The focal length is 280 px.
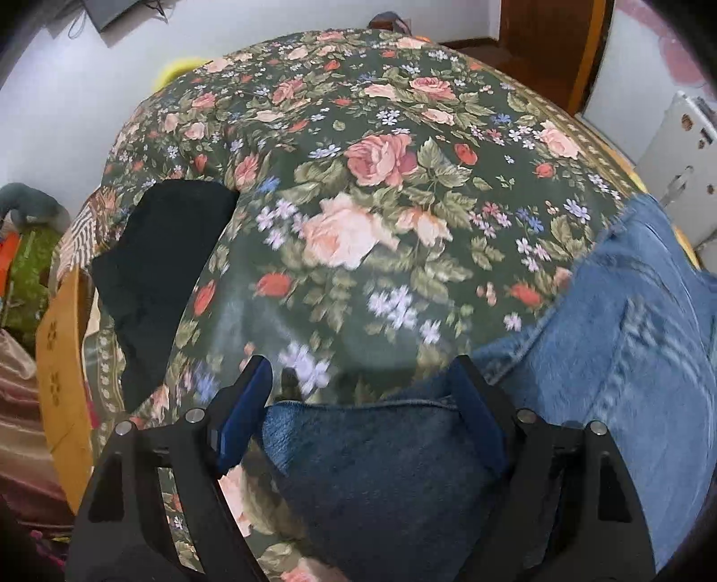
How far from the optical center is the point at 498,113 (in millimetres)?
240

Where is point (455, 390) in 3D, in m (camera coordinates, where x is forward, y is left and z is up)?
(0.102, -0.039, -0.042)

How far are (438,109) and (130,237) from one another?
0.441 meters

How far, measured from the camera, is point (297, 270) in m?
0.166

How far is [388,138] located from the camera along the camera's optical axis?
0.697ft

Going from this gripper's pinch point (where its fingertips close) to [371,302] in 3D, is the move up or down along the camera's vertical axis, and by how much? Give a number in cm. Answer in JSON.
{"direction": "up", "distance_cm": 2.7}

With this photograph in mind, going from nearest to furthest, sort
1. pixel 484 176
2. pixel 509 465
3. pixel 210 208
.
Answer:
pixel 509 465
pixel 484 176
pixel 210 208

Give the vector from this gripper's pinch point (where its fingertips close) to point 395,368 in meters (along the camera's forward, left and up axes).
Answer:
(0.011, -0.019, -0.008)

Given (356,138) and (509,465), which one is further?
(356,138)

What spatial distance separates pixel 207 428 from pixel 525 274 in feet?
0.649

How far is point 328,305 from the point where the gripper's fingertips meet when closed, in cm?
4.1

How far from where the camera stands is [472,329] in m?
0.147

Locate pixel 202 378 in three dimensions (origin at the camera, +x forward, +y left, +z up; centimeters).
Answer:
(13.7, 9.2, -5.3)

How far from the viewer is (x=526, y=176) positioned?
0.211 m

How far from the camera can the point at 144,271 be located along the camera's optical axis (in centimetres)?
26.4

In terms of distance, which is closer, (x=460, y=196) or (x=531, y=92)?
(x=460, y=196)

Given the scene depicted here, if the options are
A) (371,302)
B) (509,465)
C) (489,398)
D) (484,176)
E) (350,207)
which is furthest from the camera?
(484,176)

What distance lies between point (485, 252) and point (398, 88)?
0.771 ft

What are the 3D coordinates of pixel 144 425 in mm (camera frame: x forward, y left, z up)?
(195, 224, -143)

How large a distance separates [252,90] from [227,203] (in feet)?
0.946

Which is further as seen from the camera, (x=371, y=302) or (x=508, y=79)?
(x=508, y=79)

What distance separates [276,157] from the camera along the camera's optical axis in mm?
207

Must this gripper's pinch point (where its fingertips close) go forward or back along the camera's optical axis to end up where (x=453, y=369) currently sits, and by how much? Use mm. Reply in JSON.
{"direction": "back", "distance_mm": 24}

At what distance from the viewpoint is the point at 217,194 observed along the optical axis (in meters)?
0.241

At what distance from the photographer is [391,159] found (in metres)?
0.204

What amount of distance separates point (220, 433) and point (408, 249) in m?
0.145

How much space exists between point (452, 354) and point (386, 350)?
3.7cm
